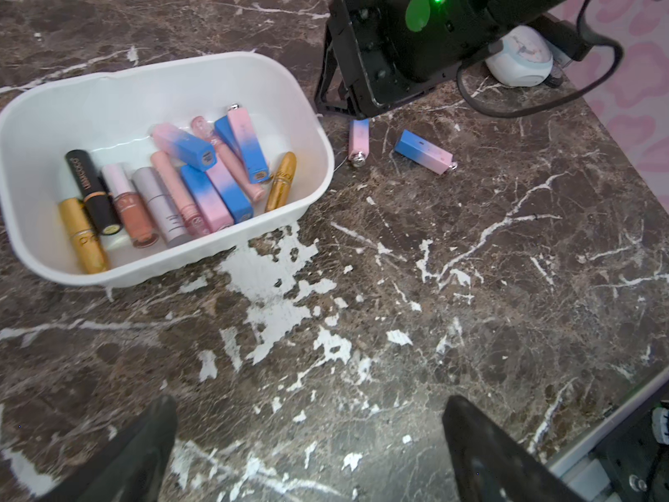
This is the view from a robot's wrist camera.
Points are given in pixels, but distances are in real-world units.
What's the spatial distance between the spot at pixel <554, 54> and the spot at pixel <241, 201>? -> ~56.8 cm
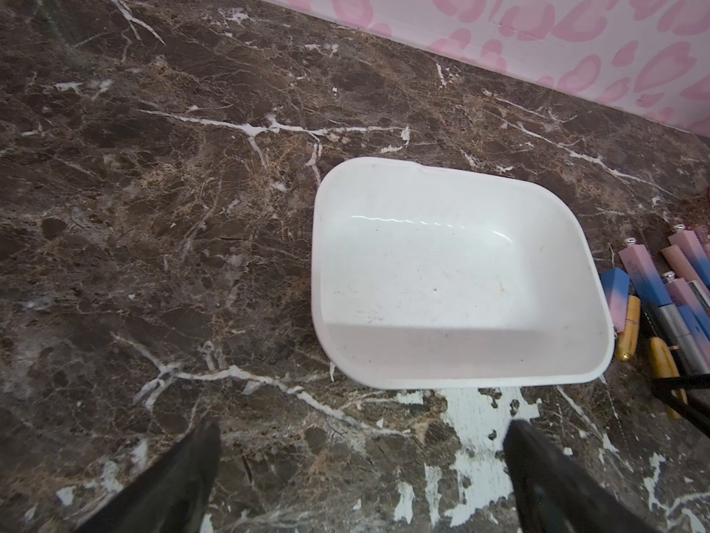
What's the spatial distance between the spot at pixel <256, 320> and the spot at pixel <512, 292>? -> ~24.8 cm
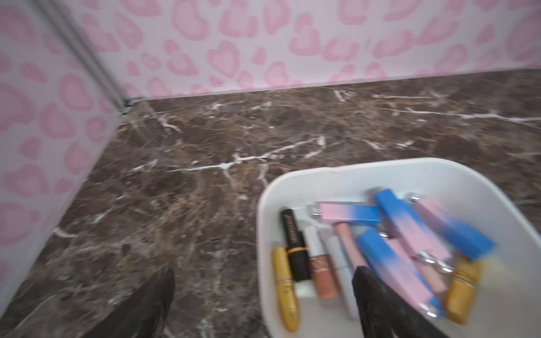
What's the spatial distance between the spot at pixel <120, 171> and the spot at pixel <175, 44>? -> ~27.1 cm
